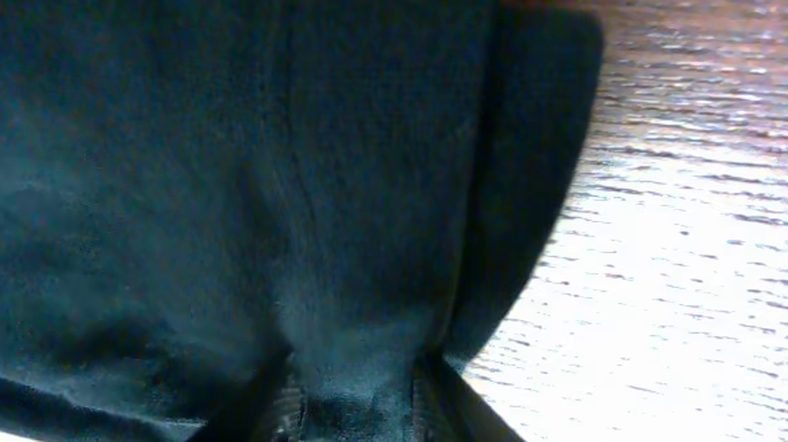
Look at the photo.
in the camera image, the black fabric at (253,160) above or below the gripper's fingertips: above
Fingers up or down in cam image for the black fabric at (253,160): up
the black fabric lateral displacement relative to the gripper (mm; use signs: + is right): -18
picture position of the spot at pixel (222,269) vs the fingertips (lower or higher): higher
